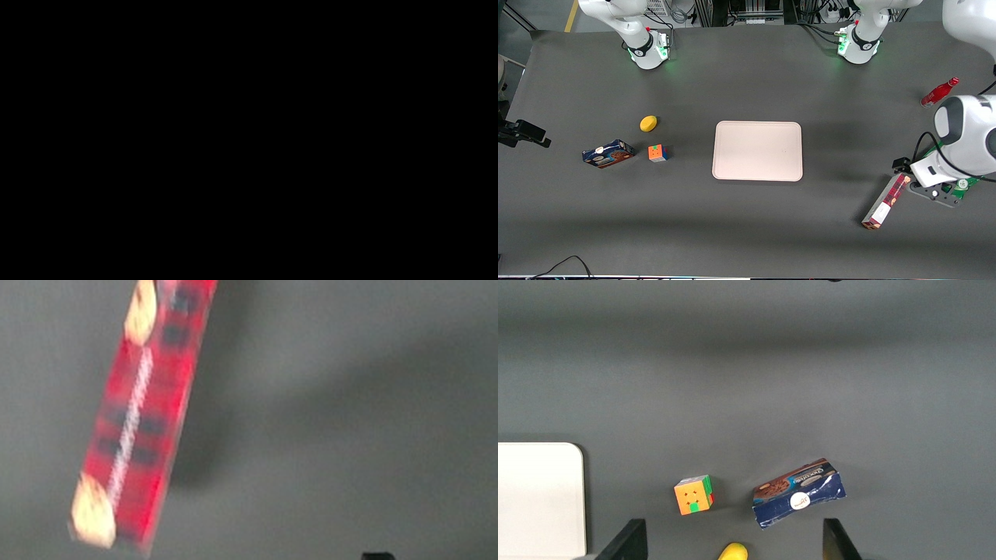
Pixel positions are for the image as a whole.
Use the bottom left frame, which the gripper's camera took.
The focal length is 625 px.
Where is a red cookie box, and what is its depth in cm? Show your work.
Position in the image: (169, 290)
Edges: (135, 288), (210, 307)
Apparent span = sqrt((210 - 135)**2 + (307 - 288)**2) = 77 px
Real span ~ 3.2 cm
Depth = focal length * real span / apparent span = 625 * 3.2 / 77 = 26.0 cm
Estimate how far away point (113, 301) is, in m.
0.336
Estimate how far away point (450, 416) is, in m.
0.338
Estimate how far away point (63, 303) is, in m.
0.337
